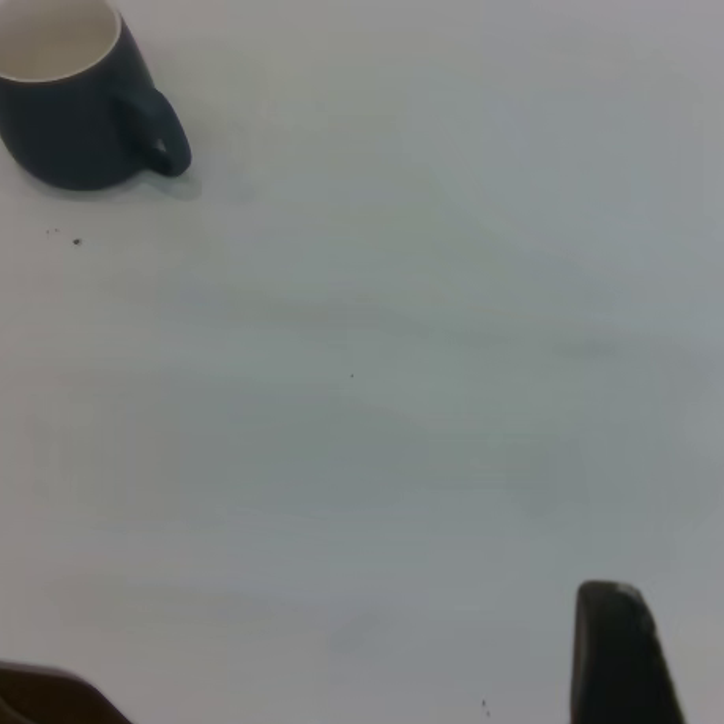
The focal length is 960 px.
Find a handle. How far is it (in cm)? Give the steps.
Pixel: (156, 133)
Edges: (139, 88), (173, 175)
Span in pixels = √((173 - 139)² + (175 - 88)²) = 93 px
Physical span ≈ 5.7 cm
Distance from the camera = focal length · physical span / span in pixels = 960 · 5.7 / 93 = 58.8 cm
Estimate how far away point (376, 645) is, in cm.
45.5
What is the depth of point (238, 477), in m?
0.497
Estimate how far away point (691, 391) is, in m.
0.524
